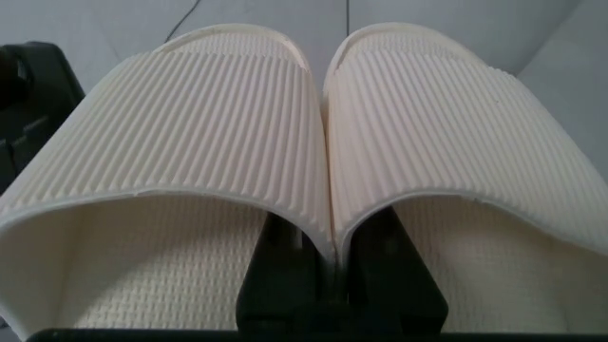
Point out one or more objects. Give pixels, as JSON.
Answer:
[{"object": "ribbed straps", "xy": [218, 123]}]

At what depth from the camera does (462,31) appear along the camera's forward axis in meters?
0.275
